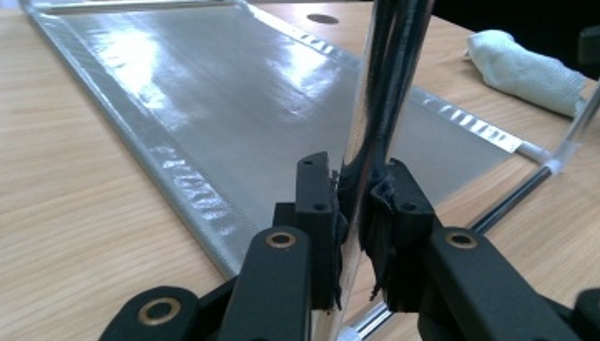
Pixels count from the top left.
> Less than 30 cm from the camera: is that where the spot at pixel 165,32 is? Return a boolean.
False
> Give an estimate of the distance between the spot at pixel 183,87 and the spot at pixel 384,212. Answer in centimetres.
27.3 cm
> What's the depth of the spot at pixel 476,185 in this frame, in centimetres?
25.3 cm
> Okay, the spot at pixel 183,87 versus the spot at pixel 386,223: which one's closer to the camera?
The spot at pixel 386,223
